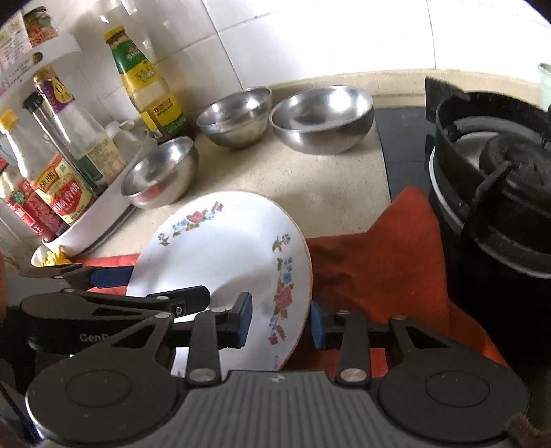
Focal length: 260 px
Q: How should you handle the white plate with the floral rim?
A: Grip its rim gently; it may break
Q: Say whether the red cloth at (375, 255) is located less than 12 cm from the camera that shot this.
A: no
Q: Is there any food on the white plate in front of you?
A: No, it's empty
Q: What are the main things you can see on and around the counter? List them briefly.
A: White floral-rimmed plate, metal bowls, bottles, red cloth, black cookware
